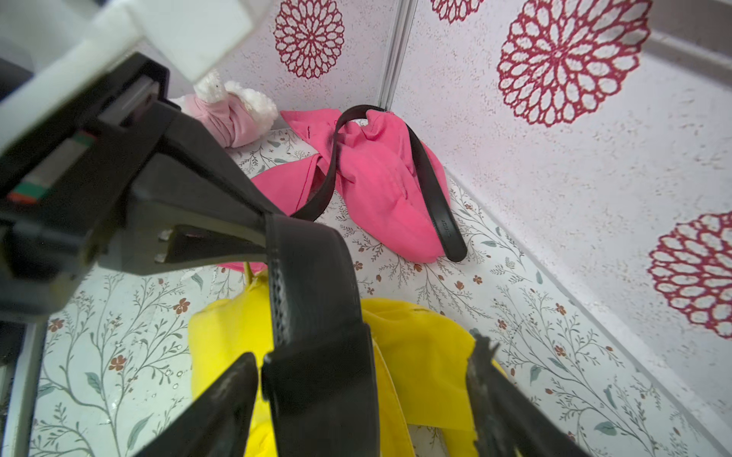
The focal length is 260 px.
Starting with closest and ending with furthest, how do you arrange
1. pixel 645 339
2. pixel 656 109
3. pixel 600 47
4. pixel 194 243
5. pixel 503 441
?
pixel 503 441 < pixel 194 243 < pixel 656 109 < pixel 600 47 < pixel 645 339

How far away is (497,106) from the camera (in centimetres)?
53.1

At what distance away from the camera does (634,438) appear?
33.7cm

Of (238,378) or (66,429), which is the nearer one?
(238,378)

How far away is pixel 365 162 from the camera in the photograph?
0.471 metres

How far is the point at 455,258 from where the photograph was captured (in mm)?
414

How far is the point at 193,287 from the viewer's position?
0.359 meters

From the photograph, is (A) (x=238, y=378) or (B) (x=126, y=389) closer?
(A) (x=238, y=378)

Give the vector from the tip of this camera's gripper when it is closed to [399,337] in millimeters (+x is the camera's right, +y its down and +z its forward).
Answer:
(44, 79, 217)

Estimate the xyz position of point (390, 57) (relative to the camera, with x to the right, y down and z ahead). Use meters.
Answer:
(0.076, -0.436, 0.721)

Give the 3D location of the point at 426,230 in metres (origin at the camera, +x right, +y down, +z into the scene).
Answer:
(0.105, 0.010, 0.426)

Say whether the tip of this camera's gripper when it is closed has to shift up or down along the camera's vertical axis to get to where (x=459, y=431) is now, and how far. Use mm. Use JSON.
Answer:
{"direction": "down", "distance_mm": 170}

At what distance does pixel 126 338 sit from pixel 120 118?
32.6 centimetres

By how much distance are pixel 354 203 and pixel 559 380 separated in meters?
0.394

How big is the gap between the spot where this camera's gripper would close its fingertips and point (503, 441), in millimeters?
47

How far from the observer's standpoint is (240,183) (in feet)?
0.411

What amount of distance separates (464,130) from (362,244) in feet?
1.226

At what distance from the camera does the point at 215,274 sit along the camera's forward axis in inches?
14.78

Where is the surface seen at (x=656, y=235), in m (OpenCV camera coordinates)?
(0.440, 0.017, 0.382)

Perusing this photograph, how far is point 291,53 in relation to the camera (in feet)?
1.927

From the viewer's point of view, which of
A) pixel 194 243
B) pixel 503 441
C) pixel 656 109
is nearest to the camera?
pixel 503 441

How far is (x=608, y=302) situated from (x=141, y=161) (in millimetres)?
647

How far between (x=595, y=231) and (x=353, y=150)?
45.0cm

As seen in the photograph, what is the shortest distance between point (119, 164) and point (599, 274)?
2.070ft

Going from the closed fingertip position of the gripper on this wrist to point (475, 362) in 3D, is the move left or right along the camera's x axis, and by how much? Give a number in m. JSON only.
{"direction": "right", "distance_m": 0.039}

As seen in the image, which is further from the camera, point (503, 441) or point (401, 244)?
point (401, 244)

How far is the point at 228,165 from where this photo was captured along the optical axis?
0.124 meters
